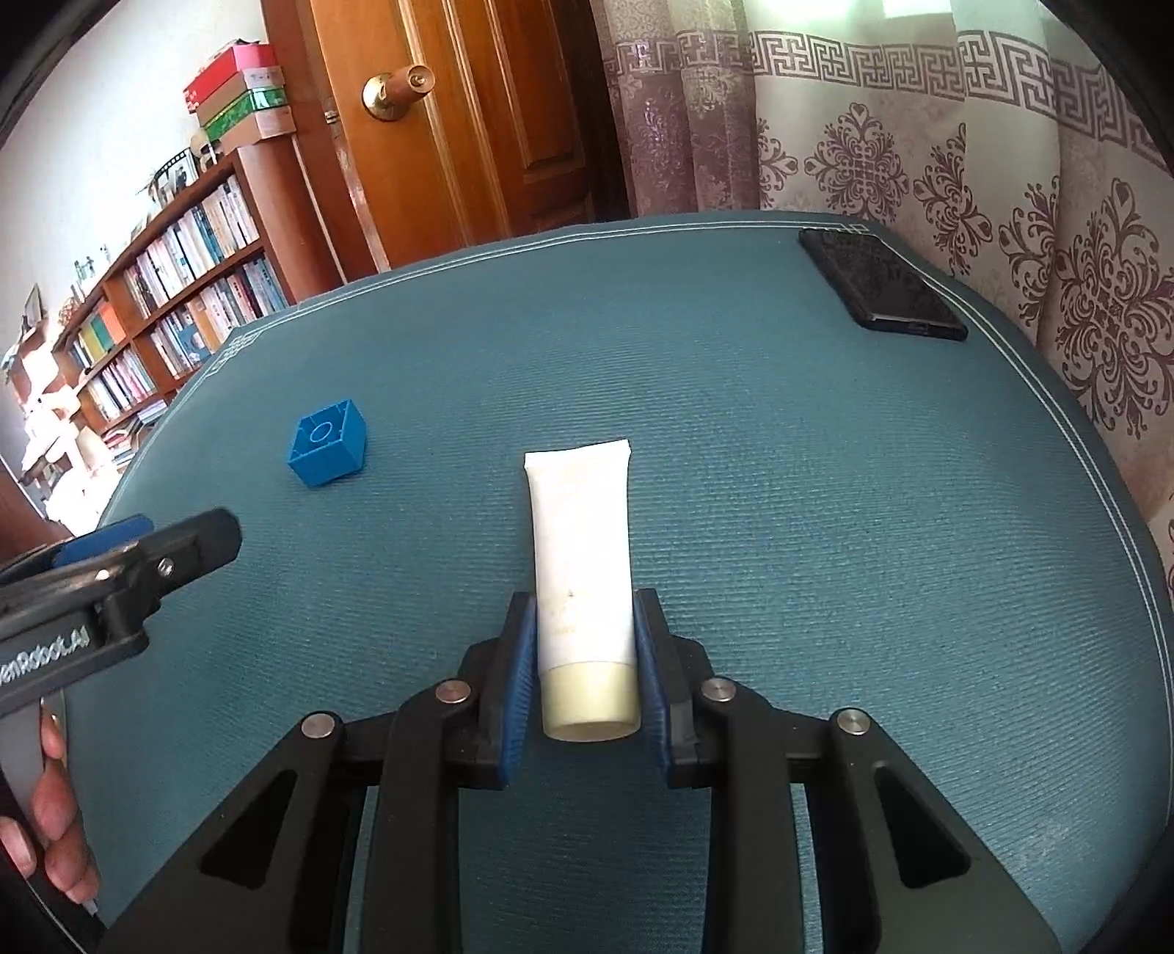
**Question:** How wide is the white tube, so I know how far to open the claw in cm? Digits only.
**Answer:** 2.4

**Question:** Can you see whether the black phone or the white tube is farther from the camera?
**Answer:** black phone

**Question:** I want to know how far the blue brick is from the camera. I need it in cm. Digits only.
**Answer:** 17.3

